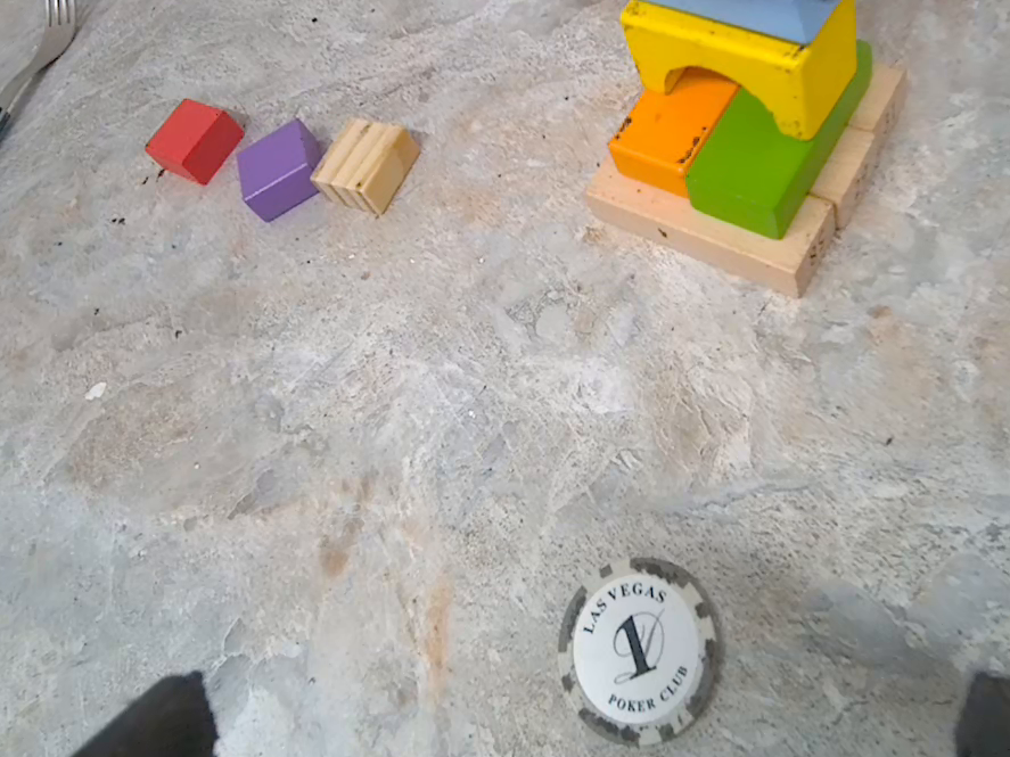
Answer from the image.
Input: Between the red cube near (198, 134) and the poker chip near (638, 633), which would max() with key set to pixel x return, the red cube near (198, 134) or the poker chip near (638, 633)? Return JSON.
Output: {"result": "the poker chip"}
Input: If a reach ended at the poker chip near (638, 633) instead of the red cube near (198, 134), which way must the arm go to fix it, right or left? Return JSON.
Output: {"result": "left"}
